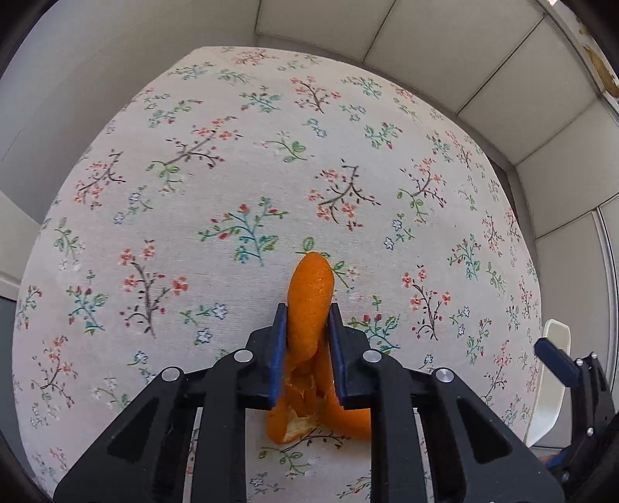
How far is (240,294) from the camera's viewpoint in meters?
0.14

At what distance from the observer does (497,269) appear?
8.18 inches

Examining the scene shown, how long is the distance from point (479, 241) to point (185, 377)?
26.9cm

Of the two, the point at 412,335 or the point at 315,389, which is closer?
the point at 315,389

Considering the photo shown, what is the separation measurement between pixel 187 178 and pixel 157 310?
0.09 m

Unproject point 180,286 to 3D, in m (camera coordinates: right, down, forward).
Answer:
(-0.078, 0.021, 0.130)

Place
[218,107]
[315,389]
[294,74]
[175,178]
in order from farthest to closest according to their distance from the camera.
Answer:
[294,74]
[218,107]
[175,178]
[315,389]

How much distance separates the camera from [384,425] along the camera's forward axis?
4.7cm

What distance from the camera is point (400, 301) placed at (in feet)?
0.54

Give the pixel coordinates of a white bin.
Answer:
[548, 401]

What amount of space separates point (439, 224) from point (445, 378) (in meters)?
0.16

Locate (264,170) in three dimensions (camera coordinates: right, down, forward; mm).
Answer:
(-32, -60, 164)

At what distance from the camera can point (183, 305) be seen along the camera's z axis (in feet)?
0.42

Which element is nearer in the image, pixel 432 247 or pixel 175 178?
pixel 175 178

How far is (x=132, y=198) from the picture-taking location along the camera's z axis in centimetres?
13.5

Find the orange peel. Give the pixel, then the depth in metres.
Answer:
(312, 302), 0.110 metres

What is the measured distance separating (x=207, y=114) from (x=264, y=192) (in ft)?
0.33

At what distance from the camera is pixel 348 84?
214 millimetres

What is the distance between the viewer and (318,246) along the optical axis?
0.521 ft
